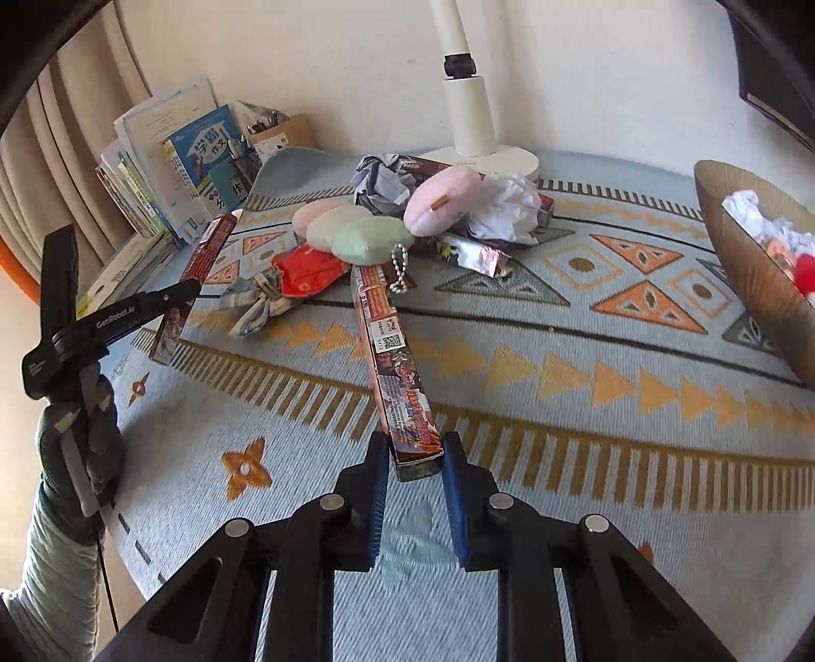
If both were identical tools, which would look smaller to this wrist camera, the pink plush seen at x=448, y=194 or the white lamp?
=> the white lamp
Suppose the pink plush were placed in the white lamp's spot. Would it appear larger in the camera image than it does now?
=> no
